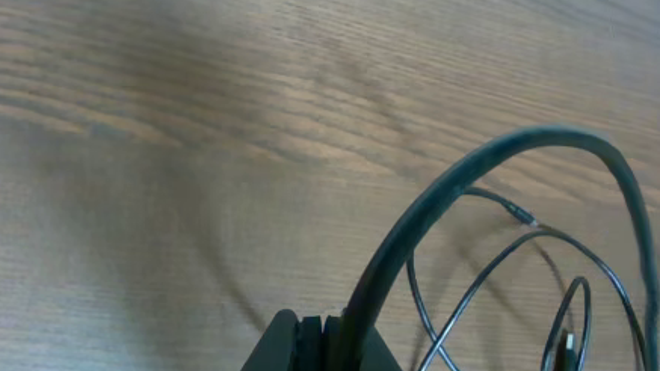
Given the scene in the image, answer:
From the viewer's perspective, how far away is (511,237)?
406mm

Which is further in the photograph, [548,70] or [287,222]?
[548,70]

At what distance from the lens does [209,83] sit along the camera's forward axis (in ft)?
1.152

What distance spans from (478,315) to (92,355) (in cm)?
26.6

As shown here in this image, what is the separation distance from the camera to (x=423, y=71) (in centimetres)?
42.0

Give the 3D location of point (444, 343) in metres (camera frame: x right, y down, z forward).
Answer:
(0.083, 0.114, 0.362)

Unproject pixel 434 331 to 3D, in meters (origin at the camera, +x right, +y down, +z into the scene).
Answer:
(0.075, 0.105, 0.361)

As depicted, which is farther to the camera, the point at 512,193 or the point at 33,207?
the point at 512,193

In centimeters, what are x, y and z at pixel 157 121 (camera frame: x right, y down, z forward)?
(-11.8, -4.4, 33.2)

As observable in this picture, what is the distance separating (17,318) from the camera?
27.6 cm

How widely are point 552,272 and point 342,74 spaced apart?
0.237m

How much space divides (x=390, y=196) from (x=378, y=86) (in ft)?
0.304

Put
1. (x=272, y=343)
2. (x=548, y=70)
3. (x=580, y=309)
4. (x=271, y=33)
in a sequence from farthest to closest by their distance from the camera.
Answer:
1. (x=548, y=70)
2. (x=580, y=309)
3. (x=271, y=33)
4. (x=272, y=343)

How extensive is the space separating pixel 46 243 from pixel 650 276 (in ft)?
1.594

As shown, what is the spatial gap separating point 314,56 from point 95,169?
183mm

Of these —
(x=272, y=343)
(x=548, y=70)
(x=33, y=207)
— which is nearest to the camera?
(x=272, y=343)

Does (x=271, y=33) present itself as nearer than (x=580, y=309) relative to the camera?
Yes

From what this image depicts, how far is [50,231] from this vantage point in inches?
11.51

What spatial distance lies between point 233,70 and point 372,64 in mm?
116

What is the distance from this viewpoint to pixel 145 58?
1.116 feet

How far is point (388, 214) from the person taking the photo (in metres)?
0.373

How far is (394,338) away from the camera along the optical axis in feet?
1.147

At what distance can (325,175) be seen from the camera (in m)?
0.364
